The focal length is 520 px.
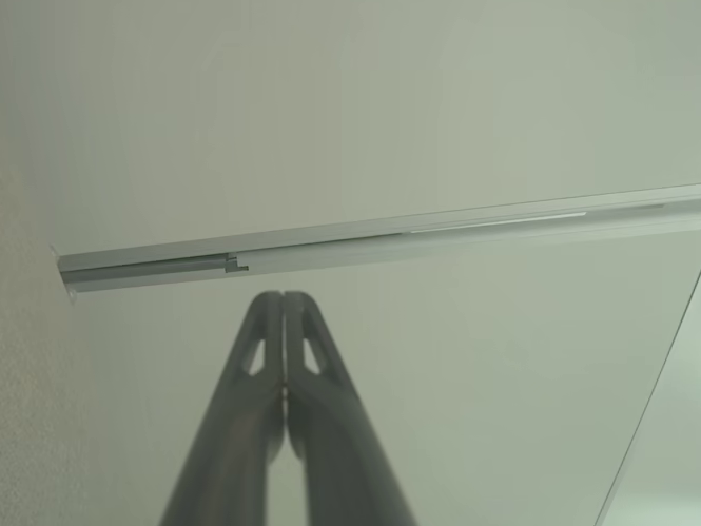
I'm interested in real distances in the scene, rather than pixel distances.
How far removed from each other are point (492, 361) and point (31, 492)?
30.84 inches

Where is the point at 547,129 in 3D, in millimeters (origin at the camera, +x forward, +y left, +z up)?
(744, -270, 185)

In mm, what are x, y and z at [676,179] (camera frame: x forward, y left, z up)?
(834, -495, 127)

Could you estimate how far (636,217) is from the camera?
82.8 cm

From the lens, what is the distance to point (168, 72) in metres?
0.586

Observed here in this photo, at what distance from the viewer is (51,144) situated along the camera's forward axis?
1.951 feet

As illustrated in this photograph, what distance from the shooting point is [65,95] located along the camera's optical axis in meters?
0.570

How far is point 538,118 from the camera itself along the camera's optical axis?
2.402 feet

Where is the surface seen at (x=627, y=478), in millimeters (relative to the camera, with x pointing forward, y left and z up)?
(1155, -595, -464)

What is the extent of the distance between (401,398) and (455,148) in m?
0.455

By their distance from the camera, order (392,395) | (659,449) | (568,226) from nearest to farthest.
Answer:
(568,226) < (392,395) < (659,449)

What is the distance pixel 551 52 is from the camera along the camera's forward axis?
2.253ft

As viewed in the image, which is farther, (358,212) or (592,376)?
(592,376)

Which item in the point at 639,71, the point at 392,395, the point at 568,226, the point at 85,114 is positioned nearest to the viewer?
the point at 85,114

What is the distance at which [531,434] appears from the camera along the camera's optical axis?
41.06 inches

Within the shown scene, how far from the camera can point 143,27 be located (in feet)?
1.823

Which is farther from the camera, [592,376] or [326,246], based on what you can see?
[592,376]

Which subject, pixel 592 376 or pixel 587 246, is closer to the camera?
pixel 587 246

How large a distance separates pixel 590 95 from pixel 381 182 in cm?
30.4

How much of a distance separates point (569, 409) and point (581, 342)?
164mm

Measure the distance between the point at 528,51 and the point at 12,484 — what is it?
0.706 m

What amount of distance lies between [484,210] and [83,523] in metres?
0.644

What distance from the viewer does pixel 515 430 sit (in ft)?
3.372
